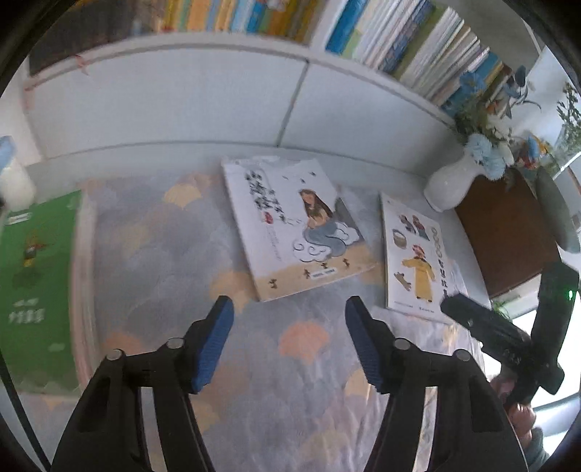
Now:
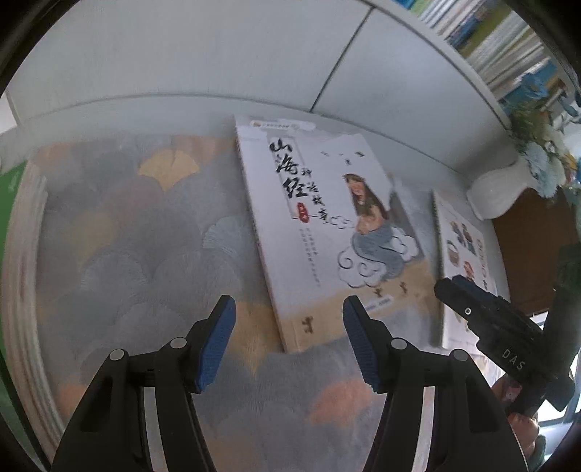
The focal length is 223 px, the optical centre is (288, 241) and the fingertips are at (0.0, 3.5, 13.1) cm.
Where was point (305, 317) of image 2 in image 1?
[271, 279]
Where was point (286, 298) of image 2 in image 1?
[259, 268]
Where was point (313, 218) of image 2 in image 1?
[276, 220]
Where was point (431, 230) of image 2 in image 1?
[377, 223]
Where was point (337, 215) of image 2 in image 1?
[292, 217]
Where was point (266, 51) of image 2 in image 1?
[238, 107]
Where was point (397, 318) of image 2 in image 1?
[341, 283]
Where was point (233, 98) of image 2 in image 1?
[219, 143]
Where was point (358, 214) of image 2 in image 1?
[308, 216]
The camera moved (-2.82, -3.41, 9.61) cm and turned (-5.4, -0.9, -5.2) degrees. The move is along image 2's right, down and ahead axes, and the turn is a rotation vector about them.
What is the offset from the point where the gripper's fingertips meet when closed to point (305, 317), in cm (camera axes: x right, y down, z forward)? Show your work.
In image 1: (271, 279)
Lens distortion: small
Corrected for the turn = (271, 279) rotated by (5.4, 0.9, 5.2) degrees = (272, 256)
Disparity in y = 256 − 317 = -61 px
Pixels from centre = 256 − 241 = 15 px
Depth = (focal length × move down − pixels from centre × move ahead) / disparity = (223 × (-3.41) − 15 × 9.61) / (-61) = (-760.43 − 144.15) / (-61) = -904.58 / (-61) = 14.8 cm
Right of the camera ≈ 1.2 cm
Down from the camera ≈ 5.3 cm
Offset = (right, down, depth) − fingertips = (1.2, 5.3, 14.8) − (0.0, 3.5, 13.1) = (1.2, 1.8, 1.7) cm
Is that point where the fingertips would close? no
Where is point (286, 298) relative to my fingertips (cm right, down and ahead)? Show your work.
In image 1: (259, 268)
Lens distortion: small
Corrected for the turn = (259, 268) rotated by (5.4, 0.9, 5.2) degrees = (261, 244)
Disparity in y = 244 − 298 = -54 px
Pixels from centre = 244 − 241 = 3 px
Depth = (focal length × move down − pixels from centre × move ahead) / disparity = (223 × (-3.41) − 3 × 9.61) / (-54) = (-760.43 − 28.83) / (-54) = -789.26 / (-54) = 14.6 cm
Right of the camera = (x − centre x) × depth / focal length = (286 − 288) × 14.6 / 223 = -0.1 cm
Down from the camera = (y − centre y) × depth / focal length = (298 − 241) × 14.6 / 223 = 3.7 cm
Offset = (right, down, depth) − fingertips = (-0.1, 3.7, 14.6) − (0.0, 3.5, 13.1) = (-0.1, 0.2, 1.5) cm
Is that point where the fingertips would close? maybe
